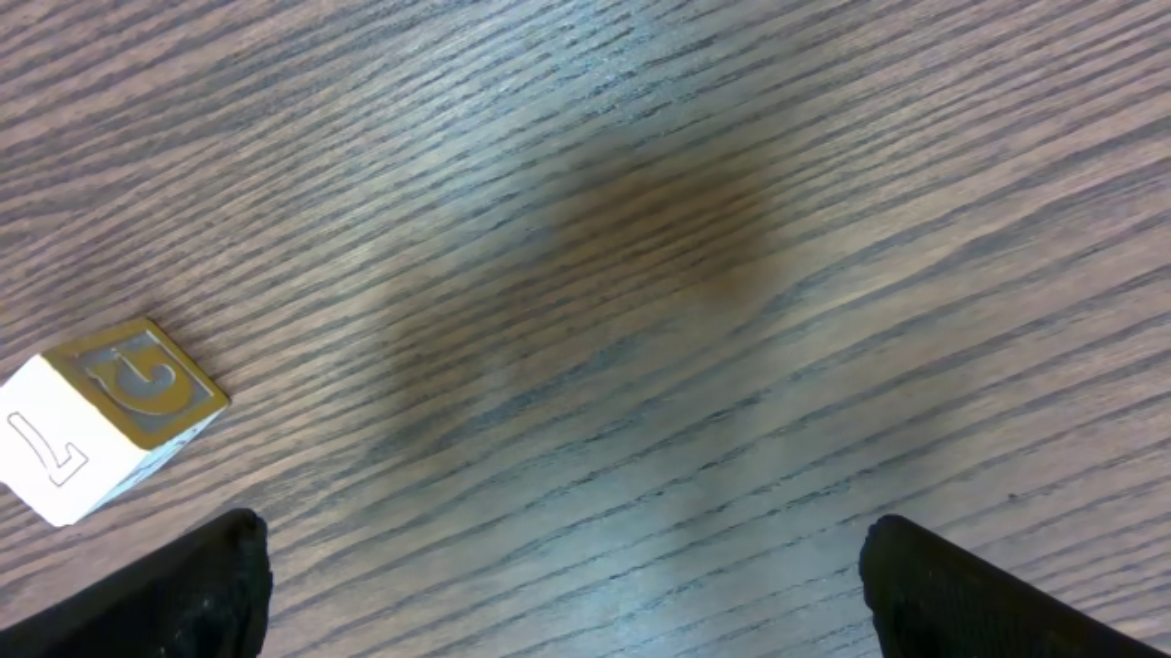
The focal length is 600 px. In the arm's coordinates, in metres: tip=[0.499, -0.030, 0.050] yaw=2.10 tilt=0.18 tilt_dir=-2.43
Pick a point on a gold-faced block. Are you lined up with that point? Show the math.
Gold-faced block: at (110, 412)
Spot straight below the gripper: (588, 412)
Error right in the picture ~ -0.099 m
Error up in the picture ~ 0.009 m
Picture right, in the arm's axes = (cos(yaw), sin(yaw)) = (cos(2.10), sin(2.10)) = (-0.505, 0.863)
Picture up, in the arm's axes = (-sin(yaw), cos(yaw)) = (-0.863, -0.505)
Move = error right * picture right + error up * picture up = -0.099 * (-0.505, 0.863) + 0.009 * (-0.863, -0.505) = (0.042, -0.090) m
Goal = tip + move = (0.499, -0.030) + (0.042, -0.090) = (0.541, -0.120) m
Distance to move = sqrt(0.042**2 + (-0.090)**2) = 0.099 m
Lined up (within 0.02 m)? 0.099 >= 0.02, so no
